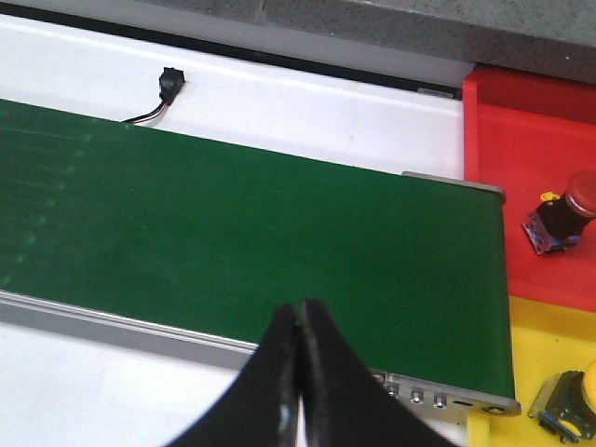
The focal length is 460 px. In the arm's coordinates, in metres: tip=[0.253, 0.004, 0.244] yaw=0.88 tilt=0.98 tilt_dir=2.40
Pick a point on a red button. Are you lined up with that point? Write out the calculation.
Red button: pixel (582, 183)
Spot straight below the gripper: (285, 446)
Error right in the picture ~ 0.220 m
Error up in the picture ~ 0.174 m
Picture right, in the arm's axes = (cos(yaw), sin(yaw)) = (cos(0.88), sin(0.88)) = (0.637, 0.771)
Picture up, in the arm's axes = (-sin(yaw), cos(yaw)) = (-0.771, 0.637)
Move = error right * picture right + error up * picture up = 0.220 * (0.637, 0.771) + 0.174 * (-0.771, 0.637) = (0.006, 0.280) m
New position = tip + move = (0.253, 0.004) + (0.006, 0.280) = (0.259, 0.284) m
Length of the move = sqrt(0.006**2 + 0.280**2) = 0.280 m
Lined up (within 0.02 m)? 0.280 >= 0.02, so no
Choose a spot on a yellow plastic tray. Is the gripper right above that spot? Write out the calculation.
Yellow plastic tray: pixel (553, 337)
Spot straight below the gripper: (285, 446)
Error right in the picture ~ 0.210 m
Error up in the picture ~ 0.087 m
Picture right, in the arm's axes = (cos(yaw), sin(yaw)) = (cos(0.88), sin(0.88)) = (0.637, 0.771)
Picture up, in the arm's axes = (-sin(yaw), cos(yaw)) = (-0.771, 0.637)
Move = error right * picture right + error up * picture up = 0.210 * (0.637, 0.771) + 0.087 * (-0.771, 0.637) = (0.067, 0.217) m
New position = tip + move = (0.253, 0.004) + (0.067, 0.217) = (0.320, 0.221) m
Length of the move = sqrt(0.067**2 + 0.217**2) = 0.227 m
Lined up (within 0.02 m)? 0.227 >= 0.02, so no
